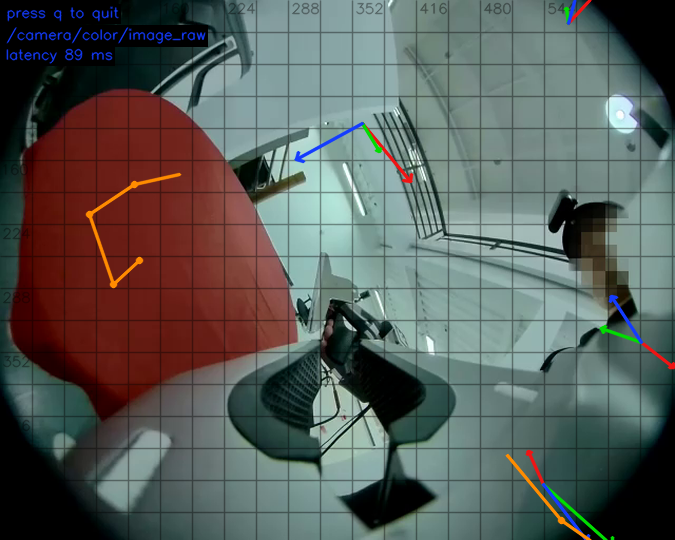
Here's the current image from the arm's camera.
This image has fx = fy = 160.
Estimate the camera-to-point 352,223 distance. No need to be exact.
The camera is 13 feet from point 352,223.
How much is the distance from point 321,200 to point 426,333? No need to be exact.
They're about 14 feet apart.
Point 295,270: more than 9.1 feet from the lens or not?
yes
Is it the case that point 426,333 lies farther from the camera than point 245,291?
yes
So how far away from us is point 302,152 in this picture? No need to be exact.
That's 11 feet.
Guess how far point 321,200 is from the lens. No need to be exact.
Approximately 12 feet.
